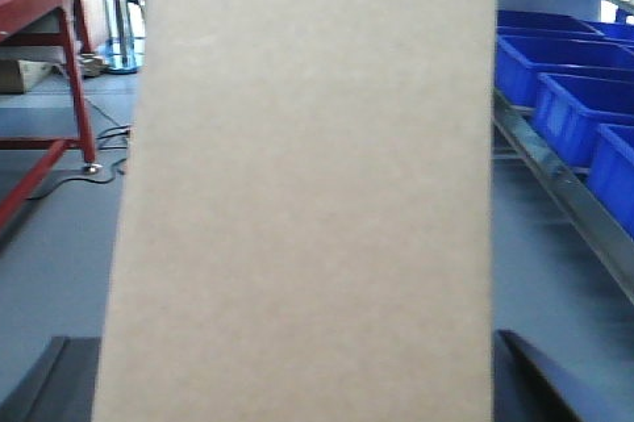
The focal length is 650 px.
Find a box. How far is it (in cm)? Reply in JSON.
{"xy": [300, 222], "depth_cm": 7.9}
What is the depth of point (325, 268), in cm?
7.8
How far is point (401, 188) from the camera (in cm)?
8.0
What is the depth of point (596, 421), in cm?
7.7
